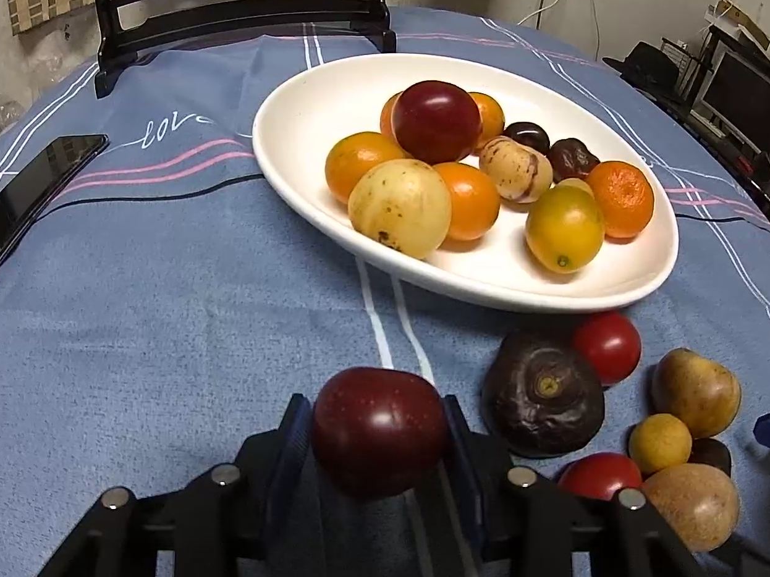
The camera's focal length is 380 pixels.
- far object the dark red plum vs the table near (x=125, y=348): the table
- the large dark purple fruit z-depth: 0.111 m
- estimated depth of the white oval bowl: 0.208 m
